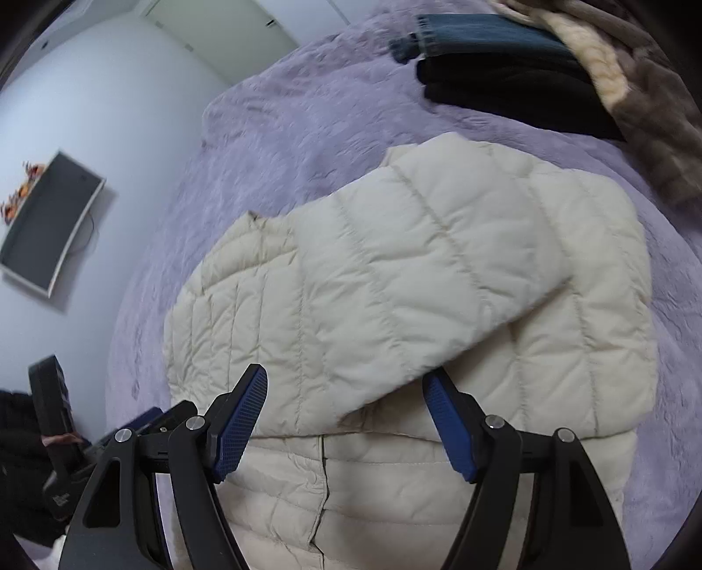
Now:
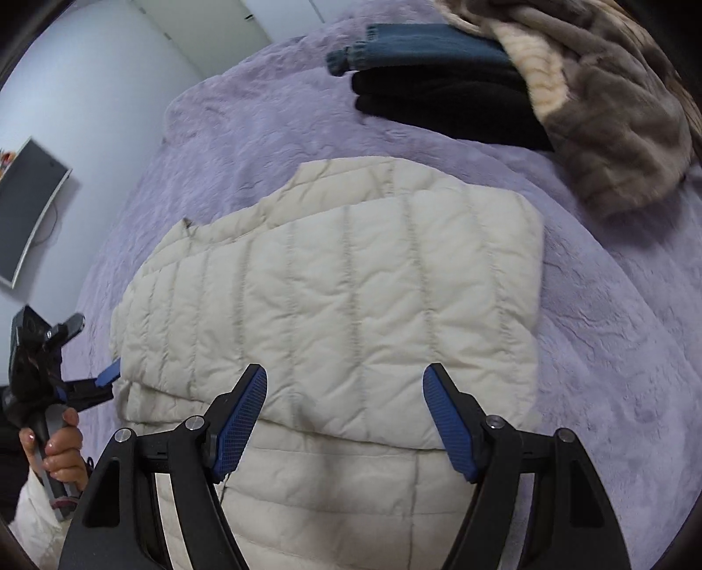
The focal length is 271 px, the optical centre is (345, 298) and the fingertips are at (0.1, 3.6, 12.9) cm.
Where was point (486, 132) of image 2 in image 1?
[558, 121]
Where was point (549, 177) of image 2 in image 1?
[623, 166]
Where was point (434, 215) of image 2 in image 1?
[559, 198]
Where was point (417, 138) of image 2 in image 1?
[498, 125]
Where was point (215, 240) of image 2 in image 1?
[294, 231]
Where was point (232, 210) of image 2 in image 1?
[308, 200]
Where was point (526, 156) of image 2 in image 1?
[597, 145]
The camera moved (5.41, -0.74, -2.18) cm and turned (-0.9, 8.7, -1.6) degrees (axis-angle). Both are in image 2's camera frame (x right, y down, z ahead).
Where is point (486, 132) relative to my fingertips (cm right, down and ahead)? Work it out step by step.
Match in image 1: (558, 121)
Lens distortion: too large to triangulate
Depth by eye: about 21.2 cm
Right of the camera: about 14.6 cm
Down from the camera: about -17.2 cm
From the fingertips = (right, down, depth) - fingertips = (14.6, -17.2, 21.2) - (0.1, 3.6, 12.9) = (14.5, -20.8, 8.3) cm
Between the fingers? no
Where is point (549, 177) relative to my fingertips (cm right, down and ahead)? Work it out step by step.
Match in image 1: (623, 166)
Lens distortion: too large to triangulate
Depth by eye: about 17.8 cm
Right of the camera: about 18.9 cm
Down from the camera: about -11.2 cm
From the fingertips = (right, down, depth) - fingertips = (18.9, -11.2, 17.8) - (0.1, 3.6, 12.9) = (18.8, -14.8, 4.9) cm
Between the fingers? no
